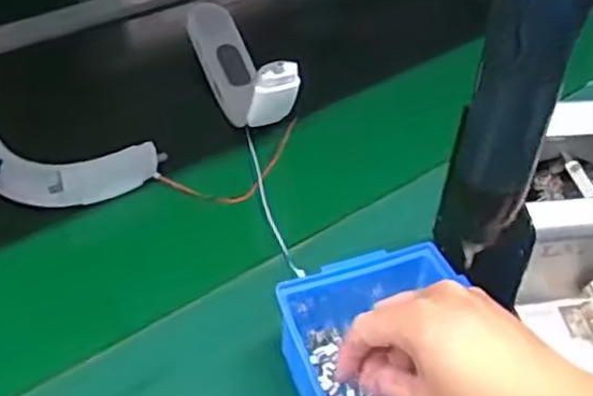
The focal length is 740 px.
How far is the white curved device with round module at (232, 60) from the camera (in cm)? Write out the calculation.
Opposite edges: (185, 24), (294, 108)
True span ≈ 13.9 cm
Span in pixels = √((294 - 185)² + (108 - 24)²) = 138 px
Distance from the camera = focal length · true span / span in pixels = 740 · 13.9 / 138 = 74.5 cm
